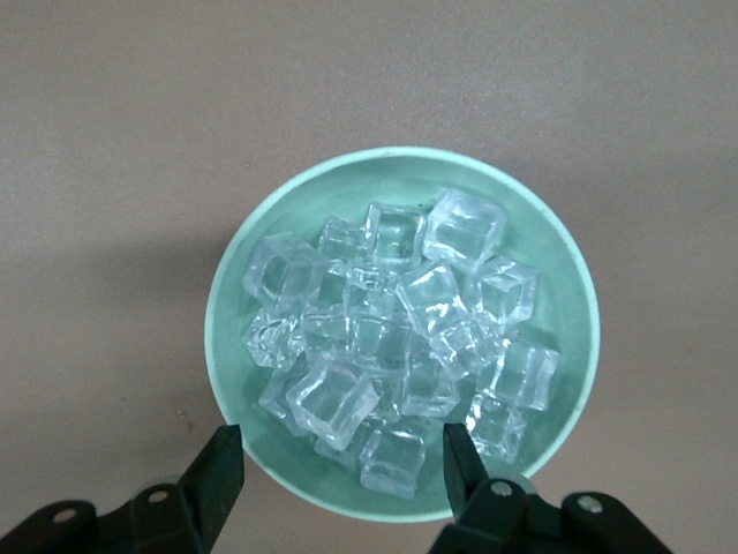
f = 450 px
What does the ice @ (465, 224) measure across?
2.6 cm
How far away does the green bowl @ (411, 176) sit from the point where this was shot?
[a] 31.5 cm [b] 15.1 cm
b
